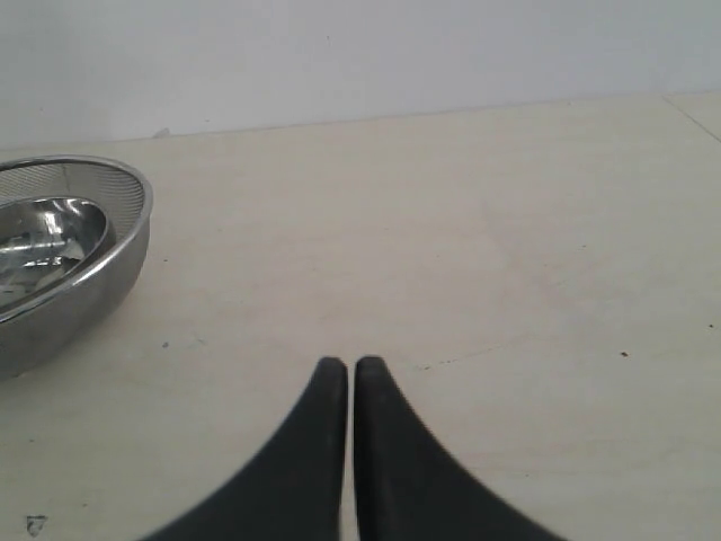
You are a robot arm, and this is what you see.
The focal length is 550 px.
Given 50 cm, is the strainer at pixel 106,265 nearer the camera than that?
Yes
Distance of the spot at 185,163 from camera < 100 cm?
Yes
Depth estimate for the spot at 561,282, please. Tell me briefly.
It's 40.9 cm away.
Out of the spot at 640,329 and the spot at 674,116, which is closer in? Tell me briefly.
It's the spot at 640,329.
